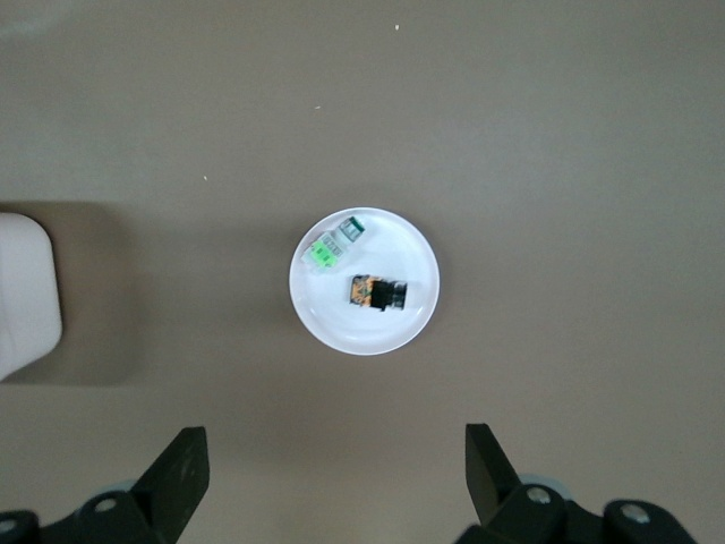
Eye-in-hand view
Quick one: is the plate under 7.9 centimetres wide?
No.

